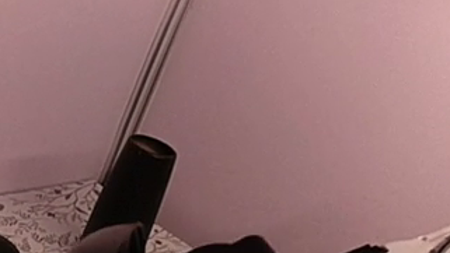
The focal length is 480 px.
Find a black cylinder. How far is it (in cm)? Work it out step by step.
Position in the image: (135, 188)
Opposite edges: (106, 182), (160, 204)
Span in the image = √((160 − 106)² + (204 − 182)²) = 58 px
True span ≈ 8.1 cm
Depth = focal length × true span / span in the image = 480 × 8.1 / 58 = 67.0 cm
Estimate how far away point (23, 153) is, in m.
0.780
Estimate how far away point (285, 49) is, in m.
0.846
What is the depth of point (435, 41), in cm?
72.0
